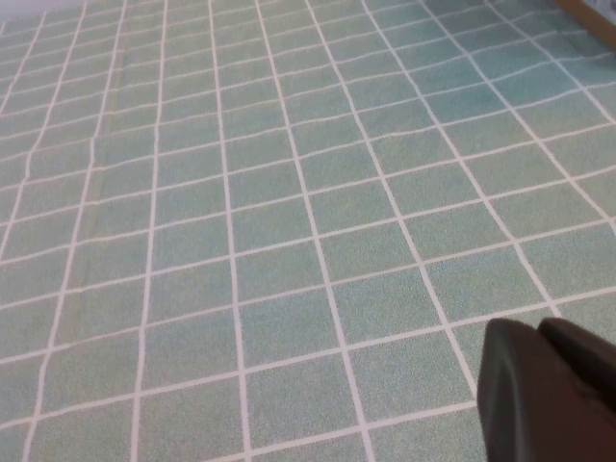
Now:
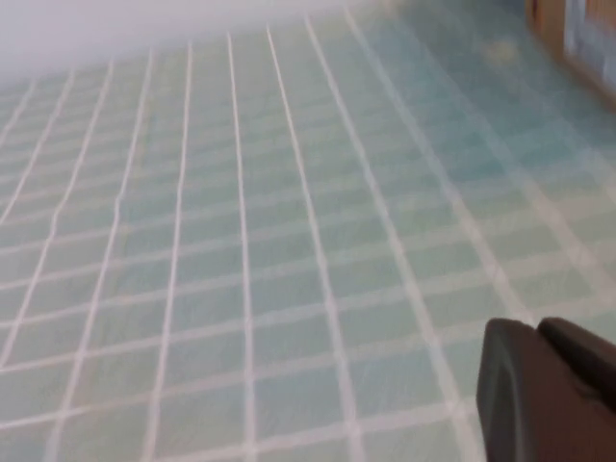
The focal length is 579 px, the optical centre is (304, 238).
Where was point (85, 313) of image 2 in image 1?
[62, 253]
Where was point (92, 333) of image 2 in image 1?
[71, 273]
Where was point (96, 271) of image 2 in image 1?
[73, 213]
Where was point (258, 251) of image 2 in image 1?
[240, 188]
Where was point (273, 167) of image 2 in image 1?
[255, 103]
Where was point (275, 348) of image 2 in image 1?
[259, 282]
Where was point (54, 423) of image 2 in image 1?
[33, 361]
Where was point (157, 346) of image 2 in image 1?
[138, 284]
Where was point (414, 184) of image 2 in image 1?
[400, 115]
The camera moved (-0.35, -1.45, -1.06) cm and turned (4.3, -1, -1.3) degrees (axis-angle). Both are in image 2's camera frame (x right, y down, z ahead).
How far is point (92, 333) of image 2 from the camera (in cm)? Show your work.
In image 1: (71, 273)
Lens distortion: small
Corrected for the turn = (71, 273) rotated by (-4.3, 1, 1.3) degrees = (80, 311)
Parallax in y = 311 - 333 = -22 px
Pixels from centre = 311 - 238 = 73 px
Depth = (focal length * move down - pixels from centre * move ahead) / parallax = (579 * (-1.45) - 73 * (-1.06)) / (-22) = (-839.55 - (-77.38)) / (-22) = -762.17 / (-22) = 34.6 cm
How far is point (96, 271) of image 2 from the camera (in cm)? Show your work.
In image 1: (73, 213)
Lens distortion: small
Corrected for the turn = (73, 213) rotated by (-4.3, 1, 1.3) degrees = (85, 251)
Parallax in y = 251 - 271 = -20 px
Pixels from centre = 251 - 238 = 13 px
Depth = (focal length * move down - pixels from centre * move ahead) / parallax = (579 * (-1.45) - 13 * (-1.06)) / (-20) = (-839.55 - (-13.78)) / (-20) = -825.77 / (-20) = 41.3 cm
